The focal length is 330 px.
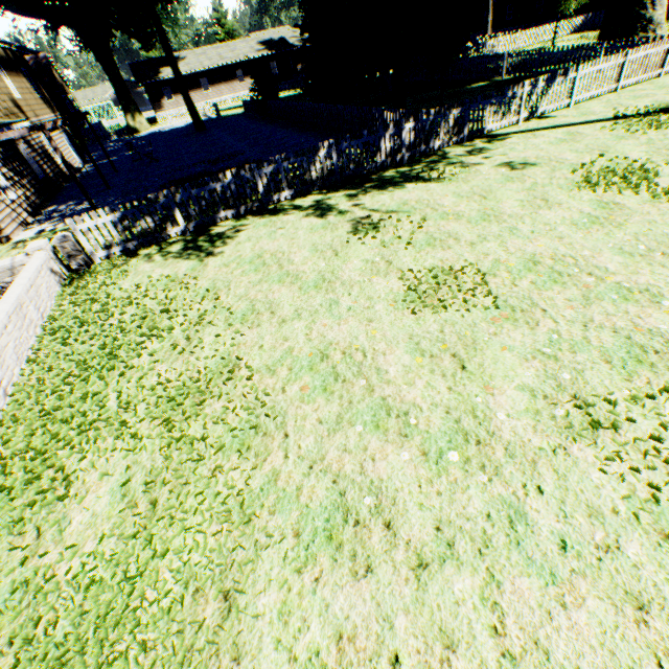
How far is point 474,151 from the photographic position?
36.3ft

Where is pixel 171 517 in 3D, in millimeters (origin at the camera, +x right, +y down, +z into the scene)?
(-1661, 1875, 3418)

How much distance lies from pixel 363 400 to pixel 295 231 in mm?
5848

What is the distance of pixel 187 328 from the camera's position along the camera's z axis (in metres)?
6.15

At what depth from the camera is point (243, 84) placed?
4700cm

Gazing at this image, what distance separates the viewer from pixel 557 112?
12.8 m

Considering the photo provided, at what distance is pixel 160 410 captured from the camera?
4.69 m

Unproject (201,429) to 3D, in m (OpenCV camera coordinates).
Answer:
(-1.72, 1.22, 4.32)

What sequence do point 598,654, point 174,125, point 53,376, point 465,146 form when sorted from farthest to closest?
point 174,125 → point 465,146 → point 53,376 → point 598,654

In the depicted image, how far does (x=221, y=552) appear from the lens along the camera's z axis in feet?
10.4

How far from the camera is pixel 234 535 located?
10.7 ft

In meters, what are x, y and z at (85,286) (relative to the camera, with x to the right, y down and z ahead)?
(-6.15, -1.17, 8.26)

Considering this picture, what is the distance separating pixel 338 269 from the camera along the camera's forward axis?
22.3 ft

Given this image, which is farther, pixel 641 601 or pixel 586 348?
pixel 586 348

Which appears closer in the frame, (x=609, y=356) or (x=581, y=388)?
(x=581, y=388)

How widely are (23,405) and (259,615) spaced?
17.1 ft

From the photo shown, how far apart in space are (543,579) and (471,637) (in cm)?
71

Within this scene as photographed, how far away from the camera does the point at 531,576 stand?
2621 millimetres

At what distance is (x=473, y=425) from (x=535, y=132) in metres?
12.3

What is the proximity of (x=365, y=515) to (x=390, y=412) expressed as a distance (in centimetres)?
120

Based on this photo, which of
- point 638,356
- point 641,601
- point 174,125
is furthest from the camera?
point 174,125

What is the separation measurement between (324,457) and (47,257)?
9.34m

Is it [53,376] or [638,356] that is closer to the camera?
[638,356]
